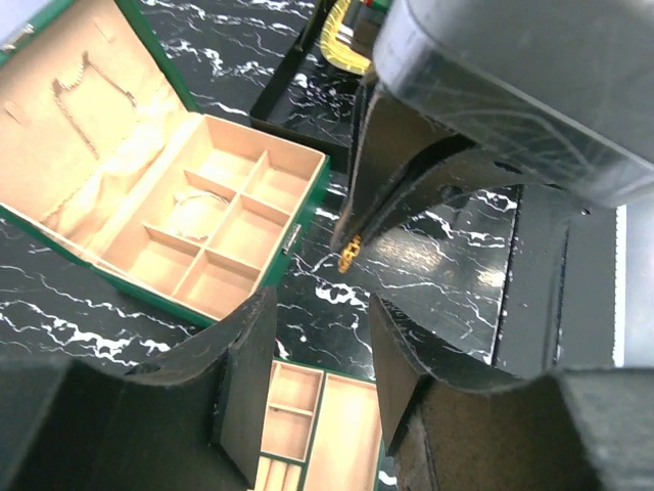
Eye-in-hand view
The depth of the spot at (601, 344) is 42.6 centimetres.
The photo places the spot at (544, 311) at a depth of 44.3 centimetres.
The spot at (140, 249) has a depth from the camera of 46.1 centimetres.
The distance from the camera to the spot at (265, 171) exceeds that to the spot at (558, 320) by 7.5 centimetres.
